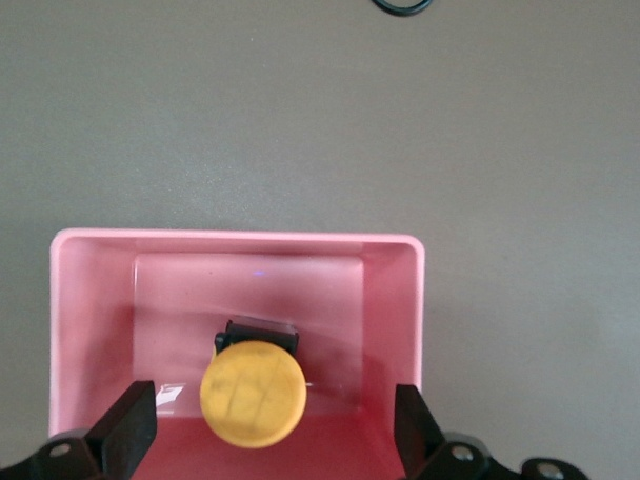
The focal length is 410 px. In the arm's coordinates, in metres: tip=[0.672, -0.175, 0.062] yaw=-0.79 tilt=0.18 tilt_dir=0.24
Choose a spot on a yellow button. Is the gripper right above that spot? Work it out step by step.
Yellow button: at (253, 386)
Where the gripper would land: (279, 394)
Gap right in the image: about -0.009 m
Gap up in the image: about 0.008 m
Image right, in the arm's axes = (cos(yaw), sin(yaw)) = (cos(-0.79), sin(-0.79)) = (0.704, -0.710)
Image up, in the arm's axes = (-sin(yaw), cos(yaw)) = (0.710, 0.704)
Move = gap right * image right + gap up * image up = -0.009 * (0.704, -0.710) + 0.008 * (0.710, 0.704) = (-0.001, 0.012) m
New position = tip + move = (0.672, -0.175) + (-0.001, 0.012) = (0.671, -0.163) m
Length of the move = sqrt((-0.001)^2 + 0.012^2) = 0.012 m
Lined up (within 0.02 m)? 0.012 < 0.02, so yes
